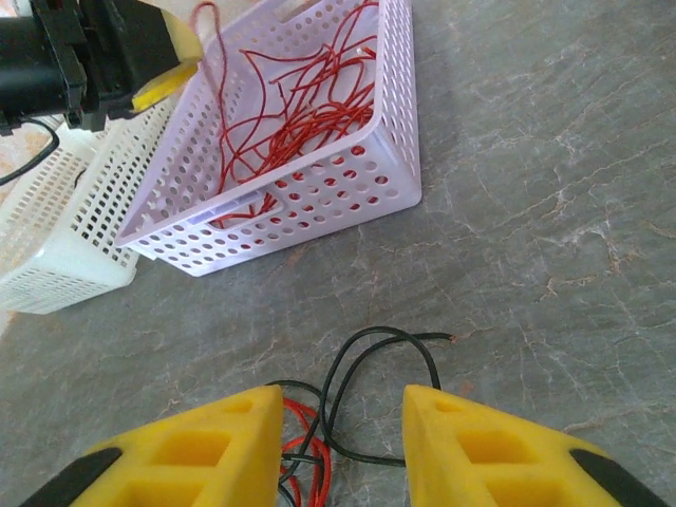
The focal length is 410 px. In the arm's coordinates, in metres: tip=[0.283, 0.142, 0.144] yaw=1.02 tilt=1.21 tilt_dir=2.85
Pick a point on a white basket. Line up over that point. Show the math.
White basket: pixel (59, 226)
Where the gripper would land: (507, 488)
Gap right in the image ≈ -0.326 m
Gap up in the image ≈ 0.225 m
Image right, in the arm's axes = (cos(yaw), sin(yaw)) = (cos(1.02), sin(1.02)) = (0.523, 0.852)
Image up, in the arm's axes = (-sin(yaw), cos(yaw)) = (-0.852, 0.523)
Move = gap right × image right + gap up × image up = -0.326 × (0.523, 0.852) + 0.225 × (-0.852, 0.523) = (-0.362, -0.160) m
New position = tip + move = (0.283, 0.142) + (-0.362, -0.160) = (-0.079, -0.018) m
Distance to move = √((-0.362)² + (-0.160)²) = 0.396 m
Lined up to begin with (within 0.02 m)? 0.396 ≥ 0.02, so no
